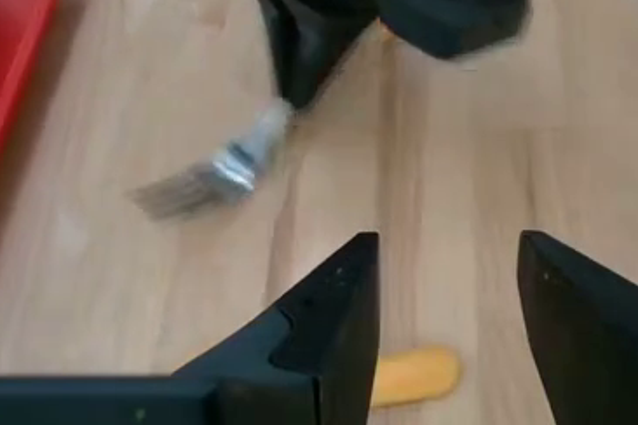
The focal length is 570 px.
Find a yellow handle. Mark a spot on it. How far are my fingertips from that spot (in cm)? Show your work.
Where the fingertips would meet: at (450, 264), depth ~ 11.0 cm
Yellow handle: at (419, 371), depth ~ 23.3 cm
Forward = object depth - fingertip depth = 23.3 - 11.0 = 12.3 cm
Right of the fingertips ~ -0.2 cm
Down from the fingertips ~ 6.6 cm
Total distance = sqrt(forward**2 + right**2 + down**2) = sqrt(12.3**2 + (-0.2)**2 + 6.6**2) = 14.0 cm
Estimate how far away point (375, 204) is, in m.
0.27
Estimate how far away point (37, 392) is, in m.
0.04
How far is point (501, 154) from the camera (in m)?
0.28
